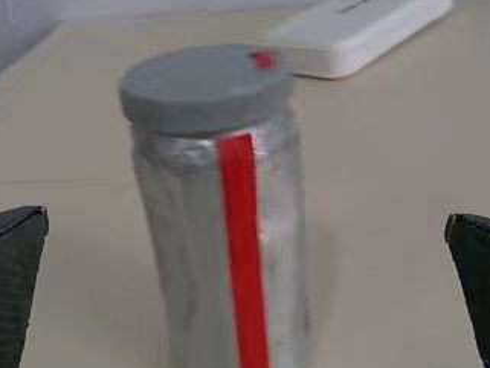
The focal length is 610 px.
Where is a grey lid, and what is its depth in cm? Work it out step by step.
Pixel: (205, 90)
Opposite edges: (122, 107), (290, 73)
Apparent span = sqrt((290 - 122)^2 + (107 - 73)^2) = 171 px
Actual span ≈ 4.8 cm
Depth = focal length * actual span / apparent span = 610 * 4.8 / 171 = 17.1 cm
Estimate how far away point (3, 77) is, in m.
0.613
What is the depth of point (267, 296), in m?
0.187
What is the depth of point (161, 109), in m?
0.163
